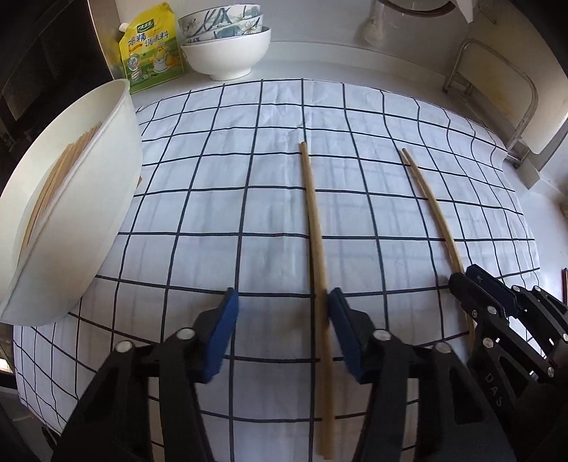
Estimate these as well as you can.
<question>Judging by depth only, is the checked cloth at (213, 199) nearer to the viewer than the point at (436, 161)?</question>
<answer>Yes</answer>
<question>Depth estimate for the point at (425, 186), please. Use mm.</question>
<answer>162 millimetres</answer>
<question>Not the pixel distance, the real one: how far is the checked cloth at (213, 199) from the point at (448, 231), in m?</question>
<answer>0.189 metres</answer>
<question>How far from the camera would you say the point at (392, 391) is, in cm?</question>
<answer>4.7 centimetres</answer>
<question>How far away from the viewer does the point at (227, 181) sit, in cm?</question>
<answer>16.2 centimetres</answer>
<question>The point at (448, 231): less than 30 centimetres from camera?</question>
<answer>Yes</answer>
